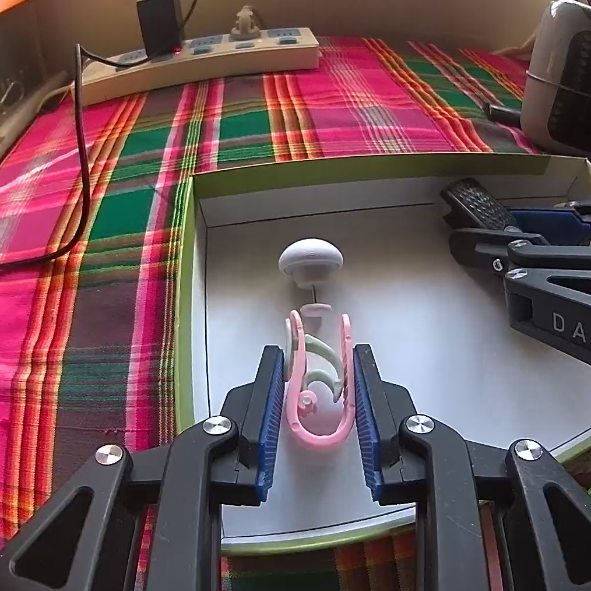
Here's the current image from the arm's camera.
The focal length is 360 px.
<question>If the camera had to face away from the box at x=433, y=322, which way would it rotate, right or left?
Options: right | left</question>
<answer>left</answer>
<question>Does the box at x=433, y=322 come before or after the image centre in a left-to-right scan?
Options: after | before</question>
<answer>after</answer>
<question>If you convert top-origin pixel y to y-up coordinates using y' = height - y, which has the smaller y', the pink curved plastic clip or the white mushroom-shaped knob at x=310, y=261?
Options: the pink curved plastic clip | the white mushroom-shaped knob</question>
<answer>the pink curved plastic clip</answer>
